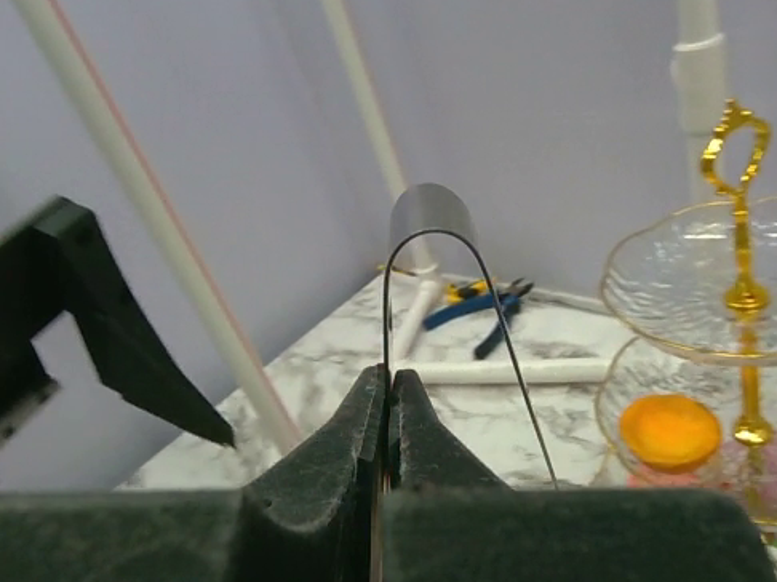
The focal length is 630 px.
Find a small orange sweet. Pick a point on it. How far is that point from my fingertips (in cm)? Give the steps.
Where the fingertips would meet: pixel (396, 382), depth ≈ 14.9 cm
Small orange sweet: pixel (669, 430), depth ≈ 40.7 cm
Ahead = object depth − fingertip depth = 40.7 − 14.9 = 25.8 cm
Right of the fingertips ≈ 16.8 cm
Down from the fingertips ≈ 6.6 cm
Distance = √(ahead² + right² + down²) = √(25.8² + 16.8² + 6.6²) = 31.5 cm
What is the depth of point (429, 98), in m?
0.78
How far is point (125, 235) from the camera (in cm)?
77.7
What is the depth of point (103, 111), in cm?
40.5
